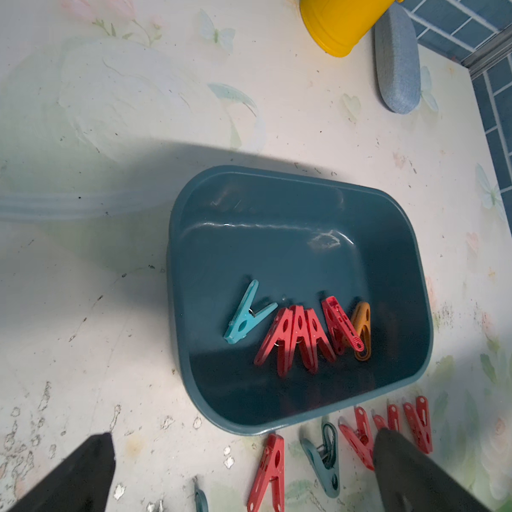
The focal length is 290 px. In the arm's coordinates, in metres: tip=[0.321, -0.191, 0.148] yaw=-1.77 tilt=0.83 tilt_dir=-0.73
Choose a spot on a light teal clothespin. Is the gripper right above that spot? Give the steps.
Light teal clothespin: pixel (246, 314)
Where the gripper would land: (155, 383)
Error right in the picture ≈ 0.068 m
Error up in the picture ≈ 0.047 m
Picture right, in the arm's axes = (cos(yaw), sin(yaw)) = (cos(-1.77), sin(-1.77)) = (-0.198, -0.980)
Picture up, in the arm's axes = (-sin(yaw), cos(yaw)) = (0.980, -0.198)
Move = error right × picture right + error up × picture up = 0.068 × (-0.198, -0.980) + 0.047 × (0.980, -0.198) = (0.033, -0.076) m
Goal = tip + move = (0.321, -0.191) + (0.033, -0.076) = (0.354, -0.267) m
Length of the move = √(0.033² + (-0.076)²) = 0.083 m
Lined up (within 0.02 m)? 0.083 ≥ 0.02, so no
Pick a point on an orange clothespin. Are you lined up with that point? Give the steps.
Orange clothespin: pixel (362, 329)
Where the gripper would land: (155, 383)
Error right in the picture ≈ 0.204 m
Error up in the picture ≈ 0.037 m
Picture right, in the arm's axes = (cos(yaw), sin(yaw)) = (cos(-1.77), sin(-1.77)) = (-0.198, -0.980)
Picture up, in the arm's axes = (-sin(yaw), cos(yaw)) = (0.980, -0.198)
Move = error right × picture right + error up × picture up = 0.204 × (-0.198, -0.980) + 0.037 × (0.980, -0.198) = (-0.004, -0.207) m
Goal = tip + move = (0.321, -0.191) + (-0.004, -0.207) = (0.317, -0.398) m
Length of the move = √((-0.004)² + (-0.207)²) = 0.207 m
Lined up (within 0.02 m)? 0.207 ≥ 0.02, so no
